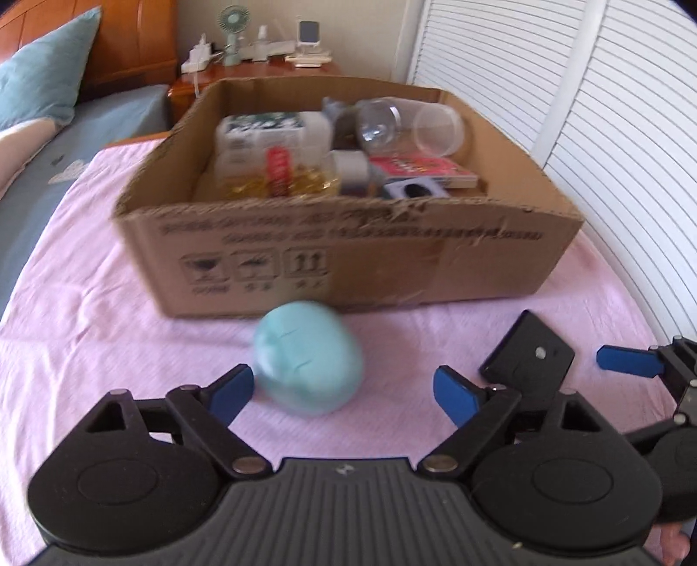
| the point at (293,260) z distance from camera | 144 millimeters |
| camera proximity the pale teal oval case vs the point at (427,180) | The pale teal oval case |
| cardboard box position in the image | (392,261) |
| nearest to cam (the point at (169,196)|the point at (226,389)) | The point at (226,389) |
